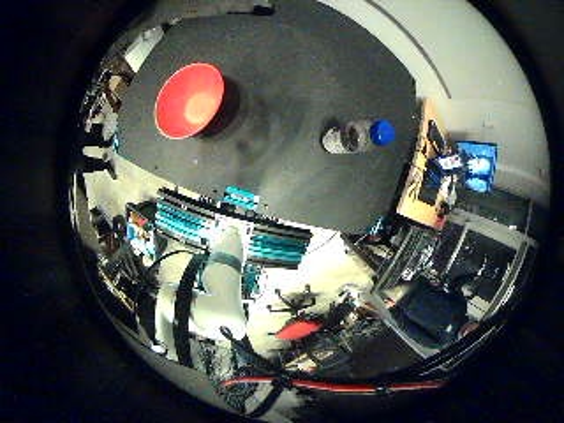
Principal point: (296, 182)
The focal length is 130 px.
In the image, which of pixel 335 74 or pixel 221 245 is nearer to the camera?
pixel 221 245

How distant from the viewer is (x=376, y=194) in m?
0.467

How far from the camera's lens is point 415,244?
566 mm

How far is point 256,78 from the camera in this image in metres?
0.312

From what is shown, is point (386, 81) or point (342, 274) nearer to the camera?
point (386, 81)

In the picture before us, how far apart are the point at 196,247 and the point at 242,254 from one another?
220mm

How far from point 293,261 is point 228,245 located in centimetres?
29.4

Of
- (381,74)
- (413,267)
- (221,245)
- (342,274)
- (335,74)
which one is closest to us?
(221,245)

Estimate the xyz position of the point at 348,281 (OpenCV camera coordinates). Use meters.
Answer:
(0.640, 1.664, 1.642)

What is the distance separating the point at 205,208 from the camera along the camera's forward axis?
38.4 cm

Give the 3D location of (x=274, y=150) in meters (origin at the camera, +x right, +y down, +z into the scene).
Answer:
(-0.085, -0.060, 0.344)

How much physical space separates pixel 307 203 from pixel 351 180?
0.163 m

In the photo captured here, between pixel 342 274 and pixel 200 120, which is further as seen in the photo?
pixel 342 274

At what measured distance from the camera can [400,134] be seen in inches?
19.39

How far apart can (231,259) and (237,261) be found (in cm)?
1.7

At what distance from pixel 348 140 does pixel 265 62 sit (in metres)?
0.337

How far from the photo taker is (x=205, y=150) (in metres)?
0.290

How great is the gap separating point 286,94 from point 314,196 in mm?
305

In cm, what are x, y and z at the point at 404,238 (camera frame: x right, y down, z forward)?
(48.6, 32.7, 52.4)

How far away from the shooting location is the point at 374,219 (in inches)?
18.68

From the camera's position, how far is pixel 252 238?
1.430 feet

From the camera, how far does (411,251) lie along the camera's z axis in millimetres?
564

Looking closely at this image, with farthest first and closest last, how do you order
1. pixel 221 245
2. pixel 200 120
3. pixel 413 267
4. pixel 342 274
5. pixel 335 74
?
1. pixel 342 274
2. pixel 413 267
3. pixel 335 74
4. pixel 221 245
5. pixel 200 120
